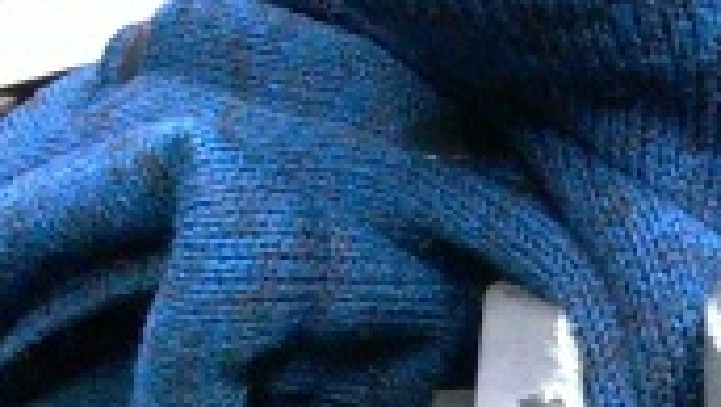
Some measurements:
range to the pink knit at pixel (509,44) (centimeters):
no pink knit visible
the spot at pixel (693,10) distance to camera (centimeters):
8.8
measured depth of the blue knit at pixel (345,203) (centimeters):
10.3
